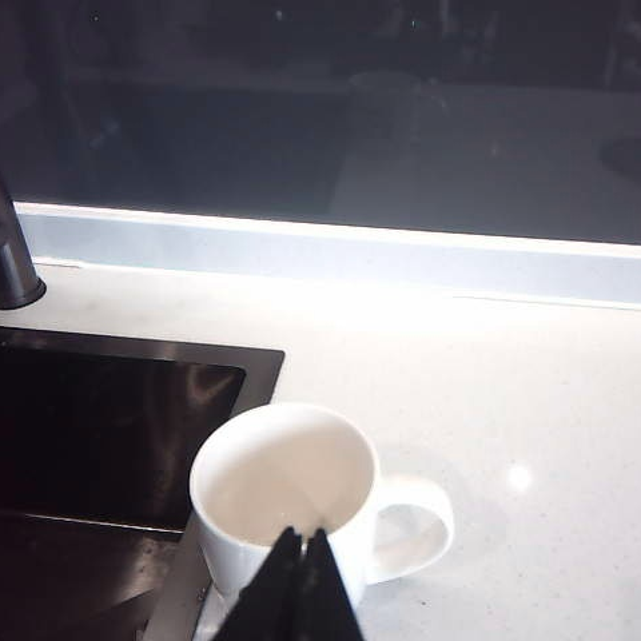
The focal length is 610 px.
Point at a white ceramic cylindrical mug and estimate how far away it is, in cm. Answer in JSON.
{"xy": [286, 464], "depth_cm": 31.9}
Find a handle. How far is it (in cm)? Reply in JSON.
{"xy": [397, 560], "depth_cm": 33.0}
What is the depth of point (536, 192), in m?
0.523
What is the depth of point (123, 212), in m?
0.561
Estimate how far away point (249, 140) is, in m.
0.518
